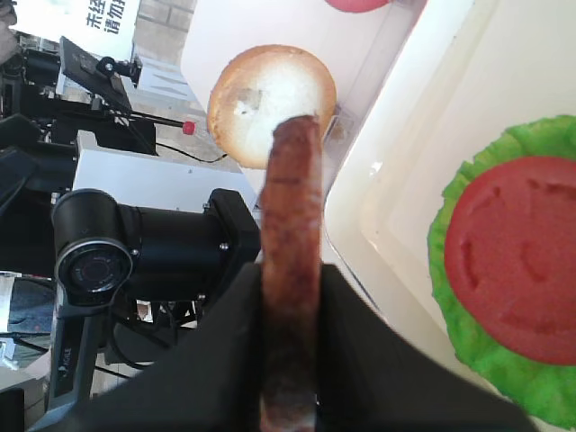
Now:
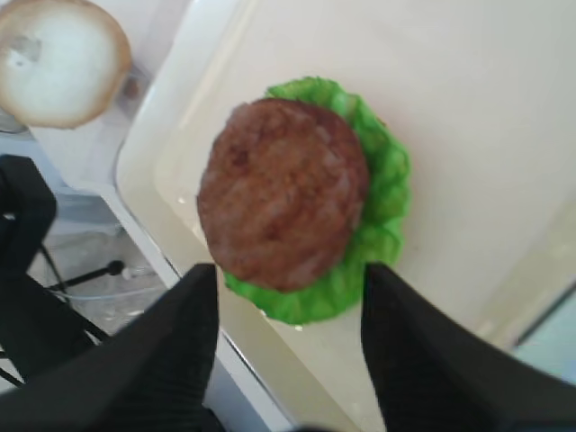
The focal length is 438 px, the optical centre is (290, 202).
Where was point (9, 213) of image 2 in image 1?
[223, 244]
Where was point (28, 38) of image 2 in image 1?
[252, 89]
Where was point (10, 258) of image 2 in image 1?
[222, 284]
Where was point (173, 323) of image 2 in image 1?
on the gripper
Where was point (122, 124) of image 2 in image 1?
[327, 165]
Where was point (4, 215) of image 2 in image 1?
[220, 245]
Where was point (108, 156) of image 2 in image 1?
hidden
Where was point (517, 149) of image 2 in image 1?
out of view
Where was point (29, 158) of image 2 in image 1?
[239, 194]
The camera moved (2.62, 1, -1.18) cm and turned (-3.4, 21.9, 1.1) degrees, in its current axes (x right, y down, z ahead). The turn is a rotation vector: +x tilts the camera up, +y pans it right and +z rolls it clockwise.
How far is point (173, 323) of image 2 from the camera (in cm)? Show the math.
Match in image 1: it moves with the camera, so can't triangulate
Estimated depth ≈ 8.5 cm
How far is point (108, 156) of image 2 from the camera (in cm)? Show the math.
Match in image 1: hidden, so can't triangulate
Estimated depth ≈ 35.1 cm
